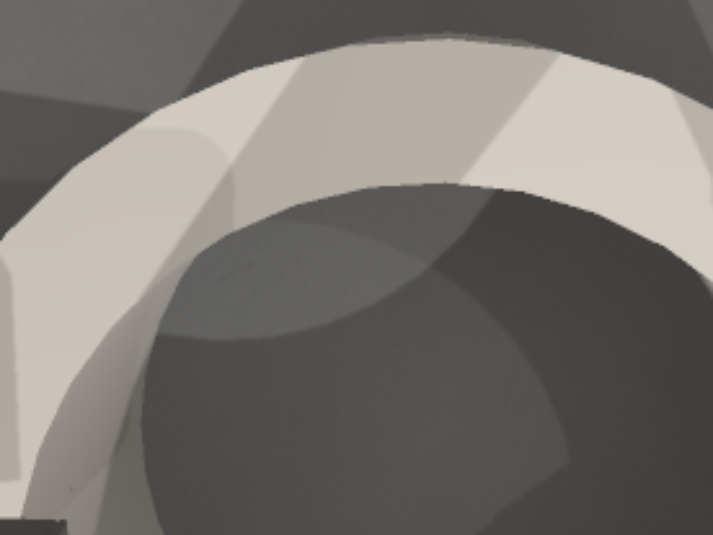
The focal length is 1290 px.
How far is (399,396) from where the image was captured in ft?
0.540

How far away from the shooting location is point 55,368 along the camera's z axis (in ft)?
0.382

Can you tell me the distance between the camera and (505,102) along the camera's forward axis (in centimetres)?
10.9

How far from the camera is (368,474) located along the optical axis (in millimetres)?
167

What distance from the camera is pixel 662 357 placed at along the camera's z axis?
161 millimetres

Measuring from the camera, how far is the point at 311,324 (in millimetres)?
164

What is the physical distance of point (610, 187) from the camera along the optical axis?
110mm
